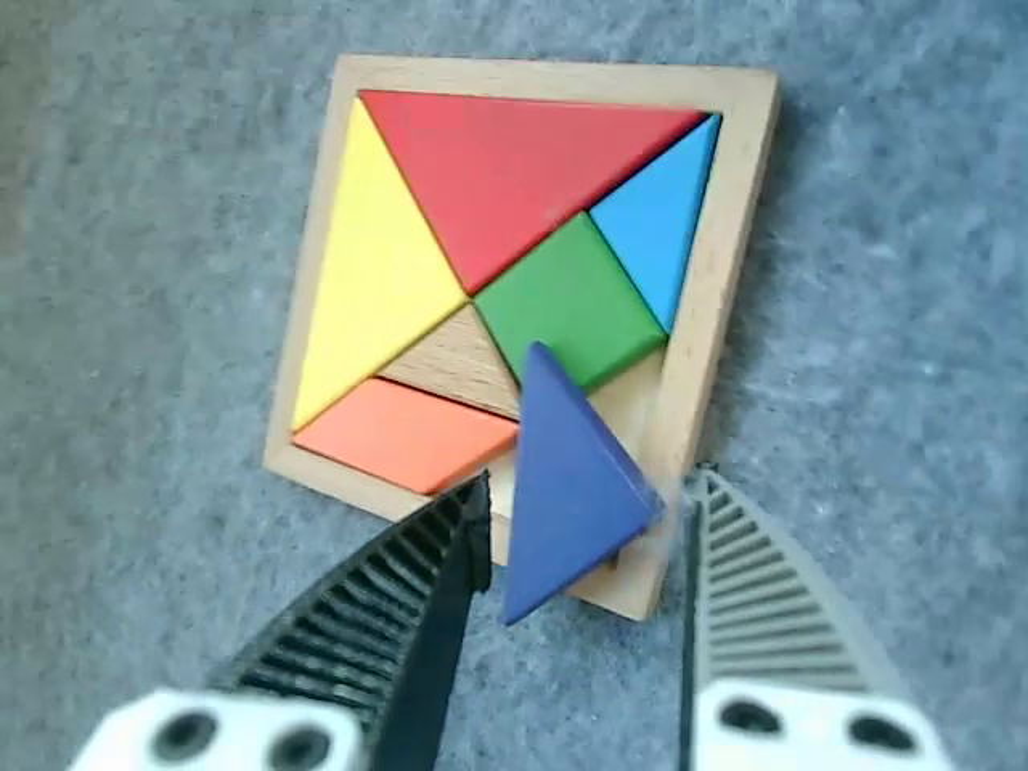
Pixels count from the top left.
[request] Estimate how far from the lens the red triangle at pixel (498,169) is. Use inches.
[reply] 7.0in
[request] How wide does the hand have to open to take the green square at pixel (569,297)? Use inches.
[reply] 1.4in
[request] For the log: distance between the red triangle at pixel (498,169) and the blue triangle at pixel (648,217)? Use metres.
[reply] 0.041m
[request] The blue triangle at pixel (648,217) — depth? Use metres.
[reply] 0.161m
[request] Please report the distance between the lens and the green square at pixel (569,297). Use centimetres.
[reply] 16.8cm
